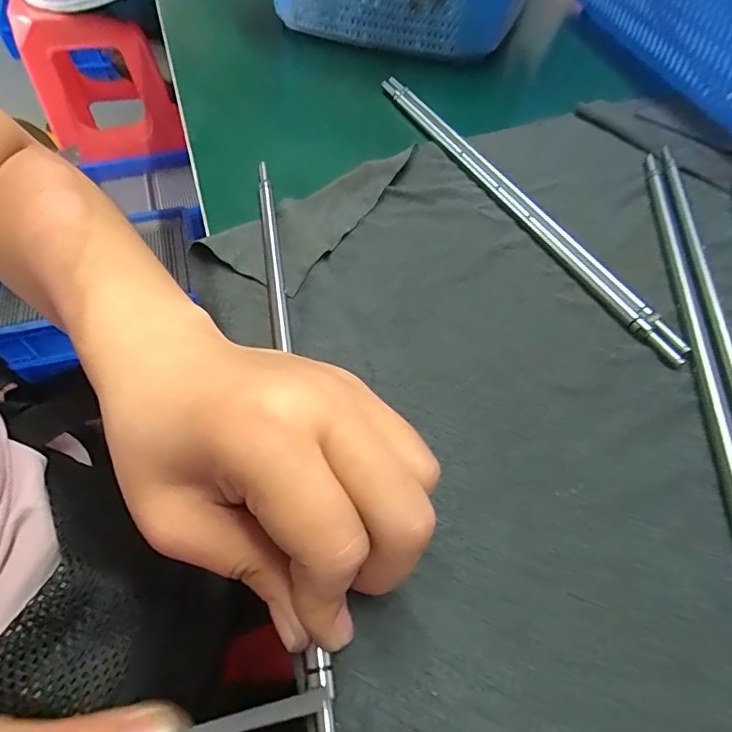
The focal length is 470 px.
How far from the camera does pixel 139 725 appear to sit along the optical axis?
0.146 meters

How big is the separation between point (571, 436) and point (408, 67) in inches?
13.79

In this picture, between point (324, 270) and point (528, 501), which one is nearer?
point (528, 501)

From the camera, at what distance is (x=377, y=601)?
0.488 feet

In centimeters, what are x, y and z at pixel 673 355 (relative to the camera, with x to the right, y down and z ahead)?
(13.6, -0.5, 20.8)

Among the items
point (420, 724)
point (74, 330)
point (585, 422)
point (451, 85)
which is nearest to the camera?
point (420, 724)

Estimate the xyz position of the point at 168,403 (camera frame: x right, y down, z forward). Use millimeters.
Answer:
(-56, 11, 133)

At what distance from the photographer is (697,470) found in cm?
17.7

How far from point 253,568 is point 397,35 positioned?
0.395 metres

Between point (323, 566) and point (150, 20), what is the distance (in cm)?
127.7

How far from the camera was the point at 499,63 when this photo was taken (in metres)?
0.383

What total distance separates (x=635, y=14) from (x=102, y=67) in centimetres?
157.7

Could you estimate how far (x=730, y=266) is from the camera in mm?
249

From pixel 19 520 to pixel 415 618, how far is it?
0.212 metres

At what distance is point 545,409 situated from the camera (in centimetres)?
19.4

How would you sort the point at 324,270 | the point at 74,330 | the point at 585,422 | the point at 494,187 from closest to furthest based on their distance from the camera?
the point at 74,330
the point at 585,422
the point at 324,270
the point at 494,187

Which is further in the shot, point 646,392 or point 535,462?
point 646,392

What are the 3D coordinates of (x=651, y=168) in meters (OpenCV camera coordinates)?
(0.178, -0.123, 0.292)

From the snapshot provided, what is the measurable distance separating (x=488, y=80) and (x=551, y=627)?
39.4 cm

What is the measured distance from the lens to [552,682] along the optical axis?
0.451ft

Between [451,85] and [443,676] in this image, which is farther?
[451,85]

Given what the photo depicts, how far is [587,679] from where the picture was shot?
0.137 meters

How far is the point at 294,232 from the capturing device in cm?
24.4
